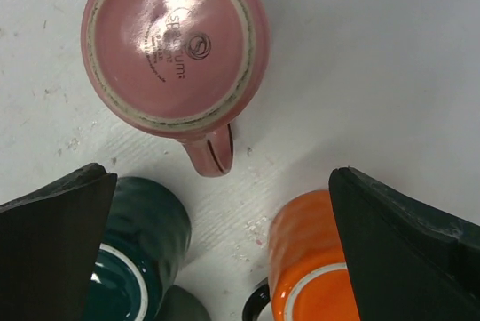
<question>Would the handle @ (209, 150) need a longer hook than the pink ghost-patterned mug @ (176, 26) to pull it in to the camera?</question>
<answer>Yes.</answer>
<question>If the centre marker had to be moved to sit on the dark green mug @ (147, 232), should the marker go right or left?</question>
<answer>Left.</answer>
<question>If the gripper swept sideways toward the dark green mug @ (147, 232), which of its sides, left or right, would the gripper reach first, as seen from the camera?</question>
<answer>Right.</answer>
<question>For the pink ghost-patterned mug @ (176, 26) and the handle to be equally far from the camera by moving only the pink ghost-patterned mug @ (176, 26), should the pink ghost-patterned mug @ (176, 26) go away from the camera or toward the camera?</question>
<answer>Away from the camera.</answer>
